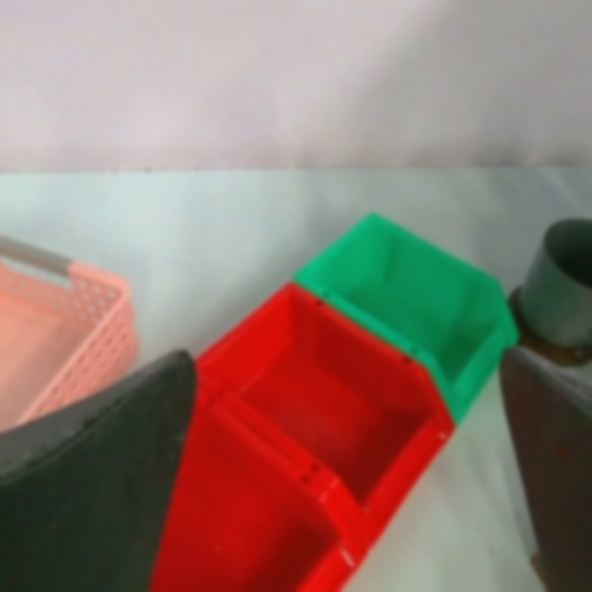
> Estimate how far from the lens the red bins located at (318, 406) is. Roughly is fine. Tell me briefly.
The range from the camera to the red bins located at (318, 406) is 0.47 m.
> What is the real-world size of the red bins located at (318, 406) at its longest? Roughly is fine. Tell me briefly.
The physical length of the red bins located at (318, 406) comes to roughly 0.18 m.
